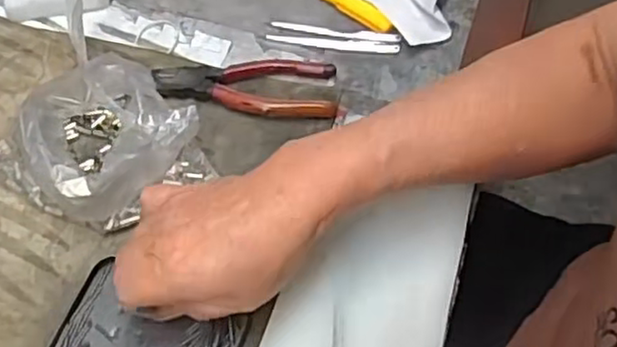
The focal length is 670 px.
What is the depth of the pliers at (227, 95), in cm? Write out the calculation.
Edges: (151, 75), (336, 75)
Physical size across the line of sight ≈ 13.7 cm
Apparent size = 336 - 151 = 185 px
Distance = focal length * physical size / apparent size = 670 * 13.7 / 185 = 49.6 cm
